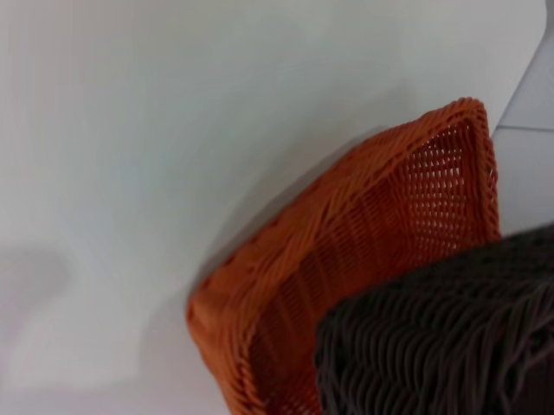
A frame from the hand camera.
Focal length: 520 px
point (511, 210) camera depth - 0.565 m
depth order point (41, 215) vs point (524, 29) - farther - point (524, 29)
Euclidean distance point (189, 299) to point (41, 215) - 0.111 m
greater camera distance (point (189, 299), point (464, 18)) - point (464, 18)
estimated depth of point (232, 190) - 0.360 m
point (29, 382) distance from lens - 0.285 m
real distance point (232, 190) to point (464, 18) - 0.330 m
